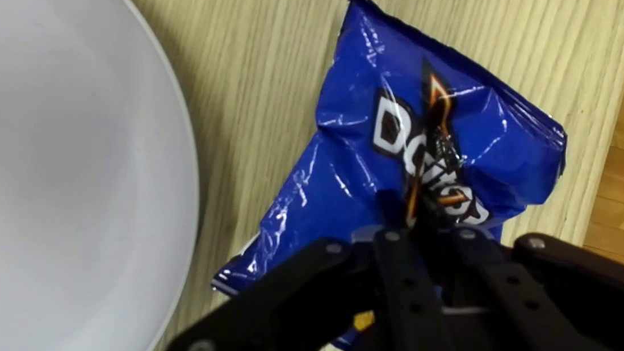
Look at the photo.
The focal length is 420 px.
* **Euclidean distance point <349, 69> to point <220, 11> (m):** 0.083
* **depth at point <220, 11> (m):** 0.200
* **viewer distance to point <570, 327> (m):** 0.078
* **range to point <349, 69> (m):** 0.154
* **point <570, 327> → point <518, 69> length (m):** 0.149
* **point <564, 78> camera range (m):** 0.194
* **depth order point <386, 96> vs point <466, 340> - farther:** point <386, 96>
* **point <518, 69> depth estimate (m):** 0.195
